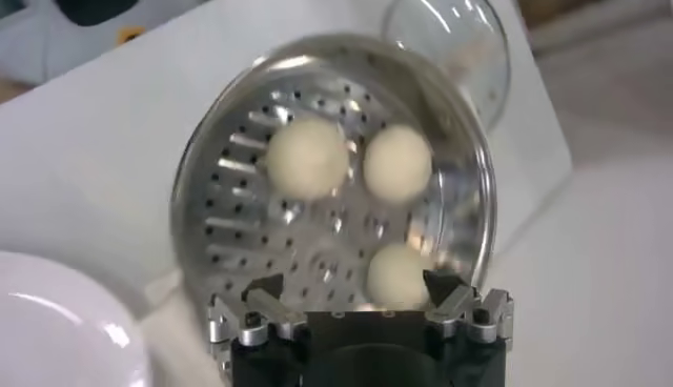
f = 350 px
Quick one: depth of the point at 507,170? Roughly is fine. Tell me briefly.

The point at 507,170 lies at roughly 0.67 m from the camera.

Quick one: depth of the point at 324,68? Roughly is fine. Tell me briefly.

The point at 324,68 lies at roughly 0.34 m from the camera.

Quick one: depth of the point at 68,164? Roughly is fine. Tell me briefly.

The point at 68,164 lies at roughly 0.37 m from the camera.

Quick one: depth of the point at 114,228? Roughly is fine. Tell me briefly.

The point at 114,228 lies at roughly 0.39 m from the camera.

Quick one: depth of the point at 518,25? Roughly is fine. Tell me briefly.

The point at 518,25 lies at roughly 0.66 m from the camera.

